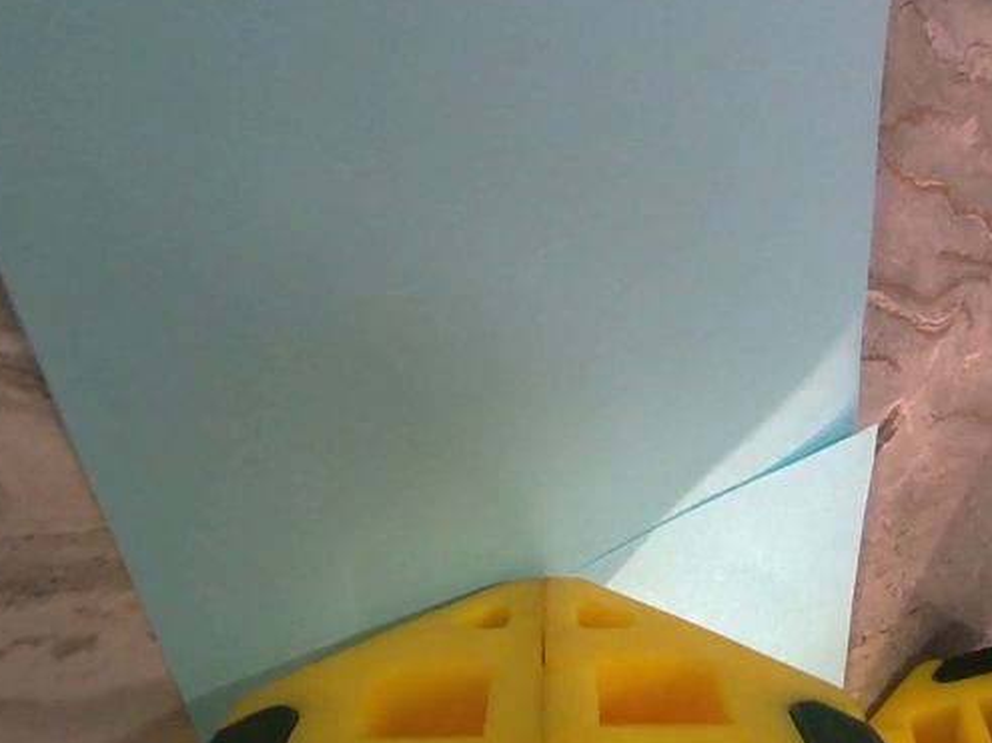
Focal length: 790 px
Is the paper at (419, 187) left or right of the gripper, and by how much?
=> To line the gripper up with the paper at (419, 187), it needs to move 0.4in left.
